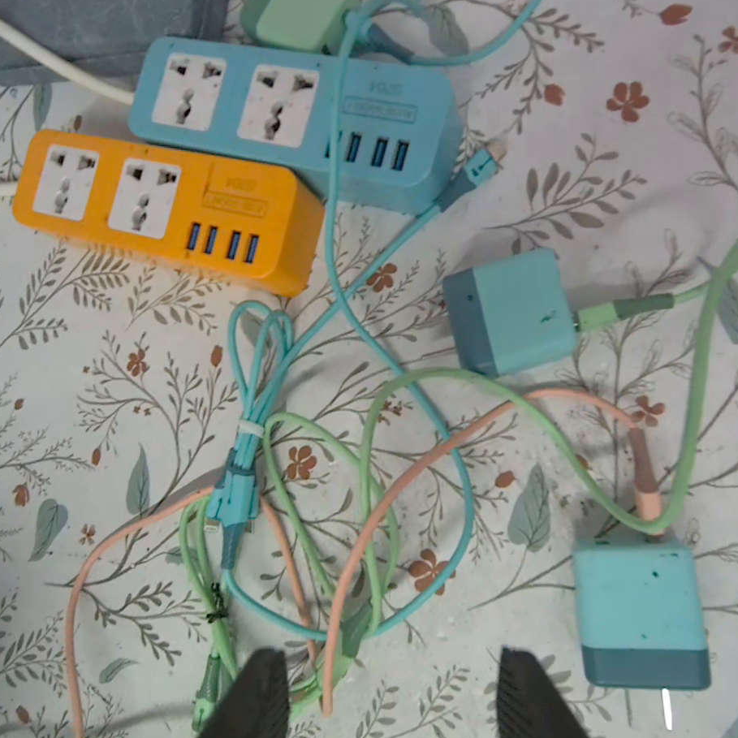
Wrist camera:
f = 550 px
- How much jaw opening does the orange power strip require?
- The physical width of the orange power strip comes out to 5.0 centimeters.
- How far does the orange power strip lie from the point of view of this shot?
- In camera coordinates, the orange power strip has a depth of 25.1 centimeters.
